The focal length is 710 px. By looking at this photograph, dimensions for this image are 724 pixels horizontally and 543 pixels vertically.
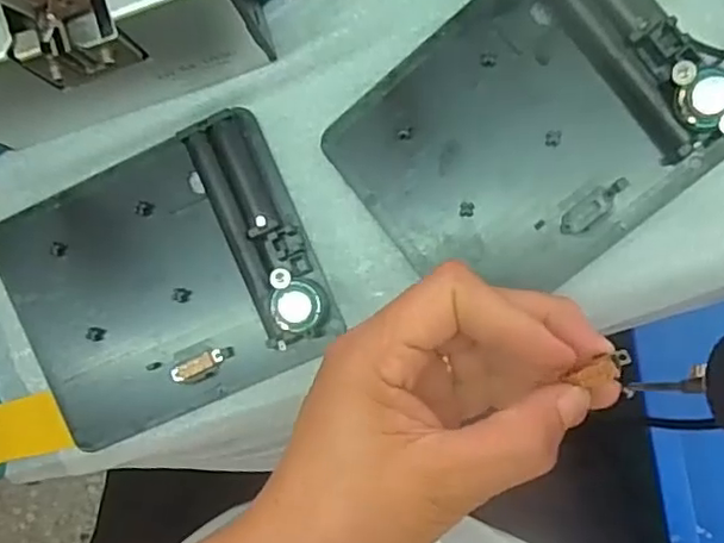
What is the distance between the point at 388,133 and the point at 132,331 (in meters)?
0.139

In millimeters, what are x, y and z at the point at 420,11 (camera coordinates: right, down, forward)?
(24, -105, 308)

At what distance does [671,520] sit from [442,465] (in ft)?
0.970

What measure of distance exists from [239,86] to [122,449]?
0.548ft

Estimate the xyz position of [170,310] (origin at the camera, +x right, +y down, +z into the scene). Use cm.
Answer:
(-8.4, 1.8, 30.9)

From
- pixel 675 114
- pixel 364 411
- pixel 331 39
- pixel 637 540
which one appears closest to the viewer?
pixel 364 411

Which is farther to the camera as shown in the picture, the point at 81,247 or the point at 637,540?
the point at 637,540

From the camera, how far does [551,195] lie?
294 millimetres

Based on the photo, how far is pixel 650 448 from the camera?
44.1 centimetres

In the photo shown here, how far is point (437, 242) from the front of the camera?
11.82 inches

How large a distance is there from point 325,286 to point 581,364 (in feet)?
0.384

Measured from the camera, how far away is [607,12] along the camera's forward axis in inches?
11.11

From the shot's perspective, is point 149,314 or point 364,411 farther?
point 149,314

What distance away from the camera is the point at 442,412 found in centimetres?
26.5

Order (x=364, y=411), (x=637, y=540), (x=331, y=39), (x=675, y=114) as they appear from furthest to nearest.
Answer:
(x=637, y=540)
(x=331, y=39)
(x=675, y=114)
(x=364, y=411)

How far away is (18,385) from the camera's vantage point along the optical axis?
0.315 metres

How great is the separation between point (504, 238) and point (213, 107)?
13.3cm

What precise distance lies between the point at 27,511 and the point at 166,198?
3.159ft

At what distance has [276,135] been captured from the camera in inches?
12.20

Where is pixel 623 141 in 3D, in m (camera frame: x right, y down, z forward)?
(0.103, -0.050, 0.290)

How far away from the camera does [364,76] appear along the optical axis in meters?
0.308

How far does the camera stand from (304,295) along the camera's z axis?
28.5cm

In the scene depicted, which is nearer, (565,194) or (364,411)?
(364,411)
